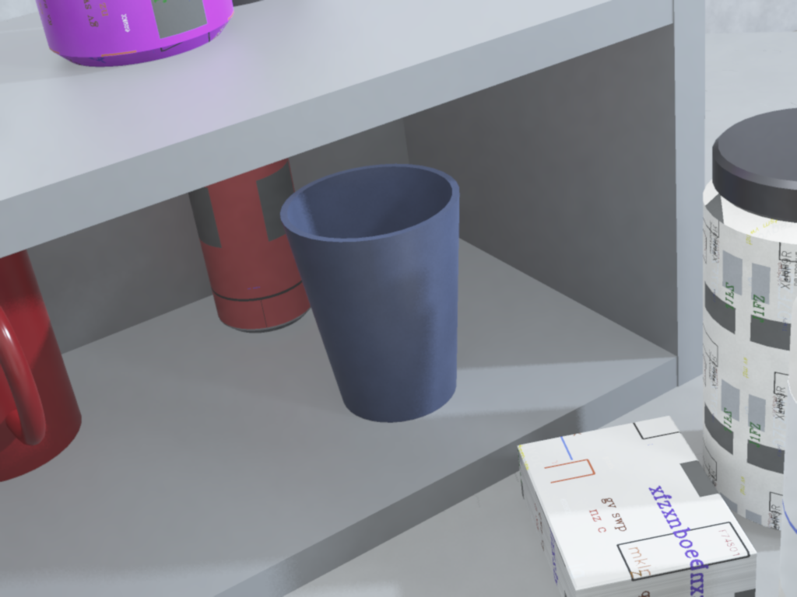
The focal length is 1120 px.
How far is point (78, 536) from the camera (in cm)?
46.1
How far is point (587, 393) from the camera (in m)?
0.502
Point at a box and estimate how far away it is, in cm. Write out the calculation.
Location: (633, 516)
Edges: (539, 540), (724, 503)
Size in pixels = sqrt((724 - 539)^2 + (540 - 503)^2) = 189 px
True size: about 7.1 cm
Distance from the camera = focal length * true size / size in pixels = 1120 * 7.1 / 189 = 42.1 cm
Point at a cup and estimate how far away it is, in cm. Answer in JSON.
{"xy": [382, 284], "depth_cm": 45.7}
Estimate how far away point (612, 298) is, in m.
0.545
